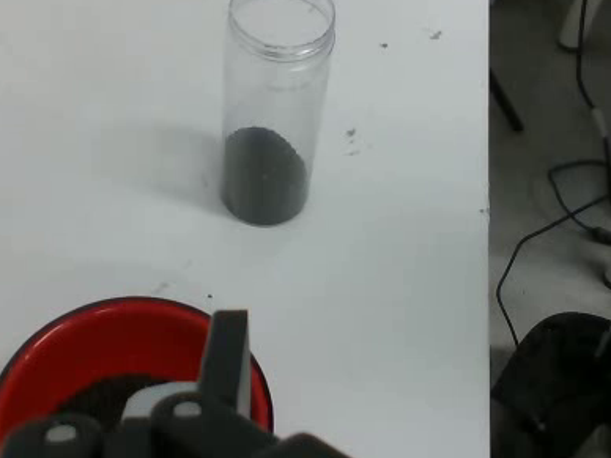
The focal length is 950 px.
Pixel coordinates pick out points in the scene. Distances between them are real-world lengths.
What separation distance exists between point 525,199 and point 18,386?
979 mm

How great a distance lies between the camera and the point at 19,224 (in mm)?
654

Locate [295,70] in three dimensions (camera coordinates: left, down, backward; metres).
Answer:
(0.006, -0.091, -0.542)

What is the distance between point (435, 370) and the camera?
623 mm

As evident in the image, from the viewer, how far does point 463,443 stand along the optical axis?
1.962 feet

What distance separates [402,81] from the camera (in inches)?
29.89

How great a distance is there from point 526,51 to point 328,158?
35.97 inches

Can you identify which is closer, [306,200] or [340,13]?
[306,200]

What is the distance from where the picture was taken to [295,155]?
2.008 ft

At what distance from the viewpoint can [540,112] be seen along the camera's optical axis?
146.4 cm

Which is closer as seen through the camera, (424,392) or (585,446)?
(424,392)

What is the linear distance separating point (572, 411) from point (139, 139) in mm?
602

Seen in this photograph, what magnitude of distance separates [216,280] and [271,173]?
8.5 centimetres

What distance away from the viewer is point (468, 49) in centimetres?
78.4

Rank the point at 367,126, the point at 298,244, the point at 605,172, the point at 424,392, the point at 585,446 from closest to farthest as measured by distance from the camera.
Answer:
the point at 424,392 < the point at 298,244 < the point at 367,126 < the point at 585,446 < the point at 605,172

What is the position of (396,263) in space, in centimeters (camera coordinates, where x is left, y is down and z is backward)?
(-6.3, 2.4, -66.5)

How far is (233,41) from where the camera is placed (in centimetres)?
54.4

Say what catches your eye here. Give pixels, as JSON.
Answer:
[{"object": "tall clear jar", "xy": [271, 114]}]
